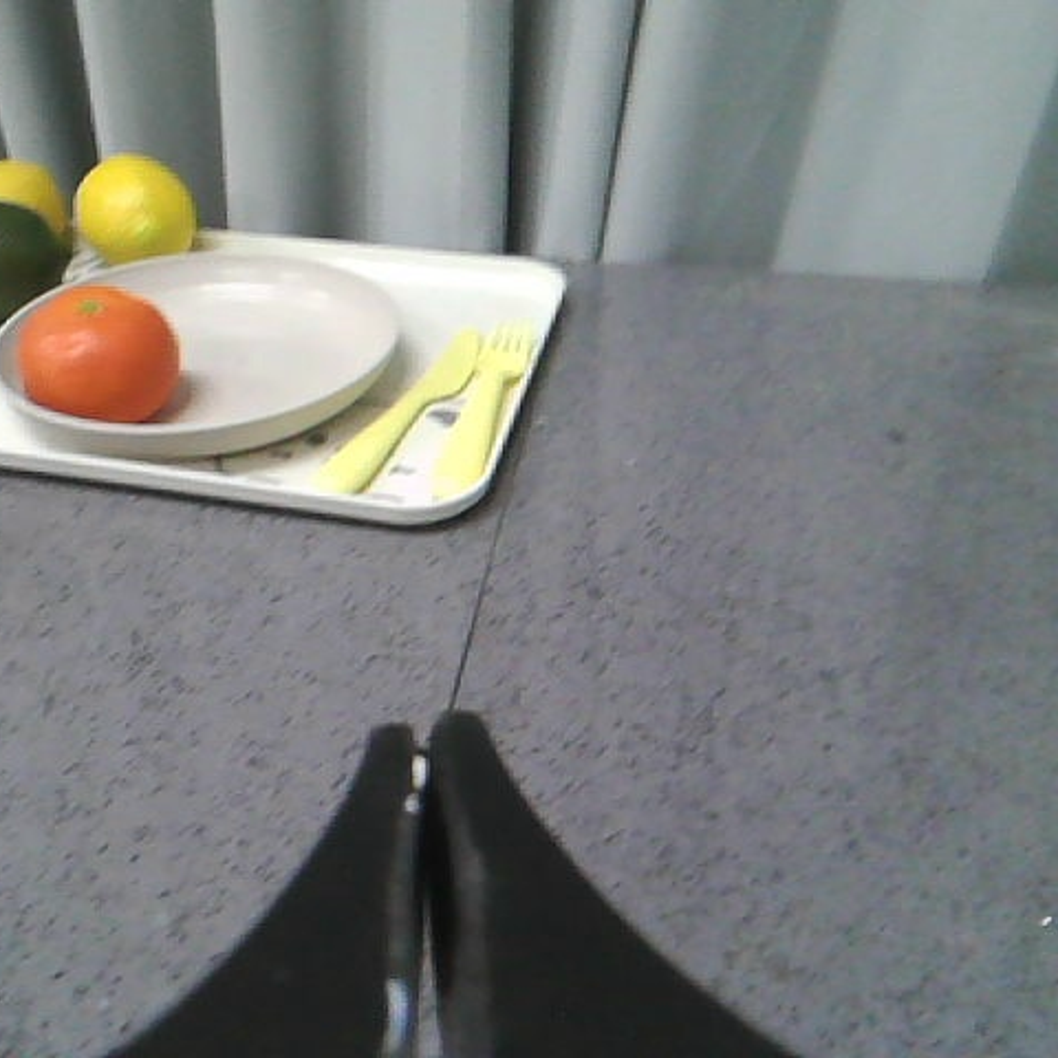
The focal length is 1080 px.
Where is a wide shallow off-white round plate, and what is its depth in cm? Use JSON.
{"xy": [285, 340], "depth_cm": 58.9}
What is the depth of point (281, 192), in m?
0.712
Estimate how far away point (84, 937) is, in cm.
29.2
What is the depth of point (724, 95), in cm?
63.5
